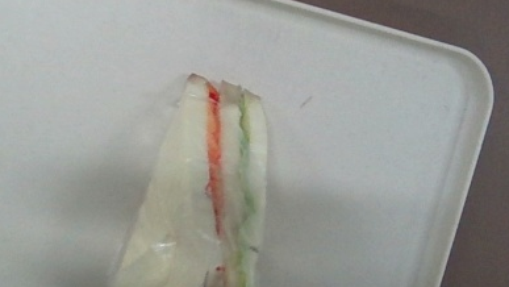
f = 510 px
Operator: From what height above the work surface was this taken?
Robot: 0.313 metres
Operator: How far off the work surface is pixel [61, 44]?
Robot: 0.000 metres
